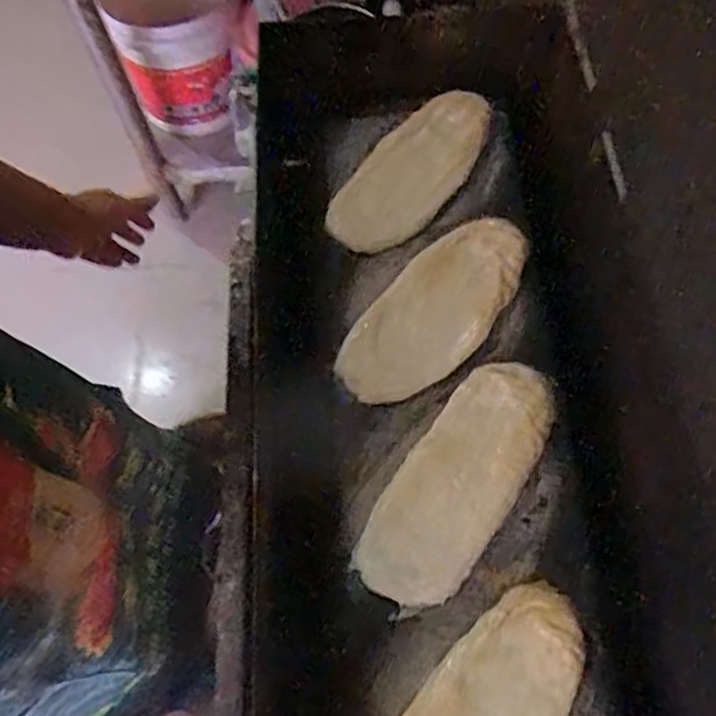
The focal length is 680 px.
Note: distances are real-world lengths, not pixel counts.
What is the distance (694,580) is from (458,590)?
0.485 feet

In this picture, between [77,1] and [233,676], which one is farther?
[77,1]

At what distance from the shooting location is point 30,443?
1.317 ft

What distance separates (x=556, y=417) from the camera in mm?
503

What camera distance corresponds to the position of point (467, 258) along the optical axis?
561mm

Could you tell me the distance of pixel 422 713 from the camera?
434 millimetres

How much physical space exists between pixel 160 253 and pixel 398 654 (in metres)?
1.196

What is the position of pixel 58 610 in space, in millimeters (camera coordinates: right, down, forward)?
(-204, 171, 460)

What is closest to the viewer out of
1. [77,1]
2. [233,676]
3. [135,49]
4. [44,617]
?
[44,617]

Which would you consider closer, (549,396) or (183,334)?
(549,396)

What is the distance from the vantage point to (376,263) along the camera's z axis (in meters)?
0.587

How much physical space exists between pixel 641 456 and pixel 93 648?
439mm

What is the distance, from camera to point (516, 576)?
46.5 centimetres

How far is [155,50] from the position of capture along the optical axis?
3.944 feet

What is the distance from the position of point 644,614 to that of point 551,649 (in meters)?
0.062

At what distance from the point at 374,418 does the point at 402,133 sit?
0.924ft

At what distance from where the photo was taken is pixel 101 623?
0.541m

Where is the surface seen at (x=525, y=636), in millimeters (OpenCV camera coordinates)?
(109, 181, 440)

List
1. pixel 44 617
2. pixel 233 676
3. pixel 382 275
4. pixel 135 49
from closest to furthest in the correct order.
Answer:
pixel 44 617
pixel 382 275
pixel 233 676
pixel 135 49

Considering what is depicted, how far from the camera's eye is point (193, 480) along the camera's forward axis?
73.5cm

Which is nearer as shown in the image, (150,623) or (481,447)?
(481,447)

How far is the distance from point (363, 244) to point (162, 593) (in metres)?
0.413

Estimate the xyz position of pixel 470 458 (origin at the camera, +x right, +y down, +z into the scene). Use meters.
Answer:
(0.082, 0.074, 0.496)
